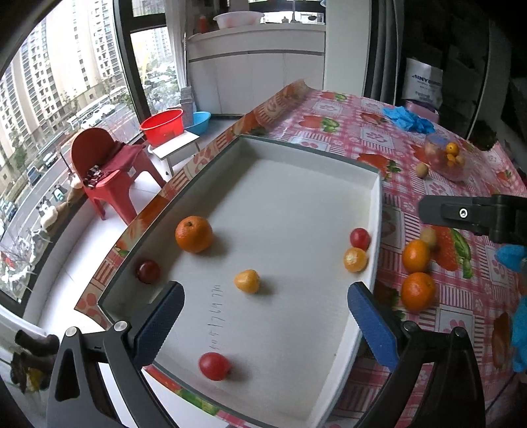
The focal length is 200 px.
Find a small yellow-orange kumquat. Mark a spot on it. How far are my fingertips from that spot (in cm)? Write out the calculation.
Where the fingertips would meet: pixel (265, 278), depth ≈ 13.1 cm
Small yellow-orange kumquat: pixel (247, 281), depth ≈ 16.4 cm
Forward = object depth − fingertip depth = 16.4 − 13.1 = 3.3 cm
Right of the fingertips ≈ -1.5 cm
Down from the fingertips ≈ 1.2 cm
Straight-line distance = √(forward² + right² + down²) = √(3.3² + (-1.5)² + 1.2²) = 3.8 cm
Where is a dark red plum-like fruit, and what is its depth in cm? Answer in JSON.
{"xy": [148, 271], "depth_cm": 17.2}
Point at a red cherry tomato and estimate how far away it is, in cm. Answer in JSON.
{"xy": [214, 366], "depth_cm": 11.9}
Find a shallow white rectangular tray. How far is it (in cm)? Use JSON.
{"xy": [378, 210], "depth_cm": 19.0}
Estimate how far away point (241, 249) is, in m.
0.204
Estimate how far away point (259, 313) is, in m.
0.164
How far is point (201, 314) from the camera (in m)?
0.163
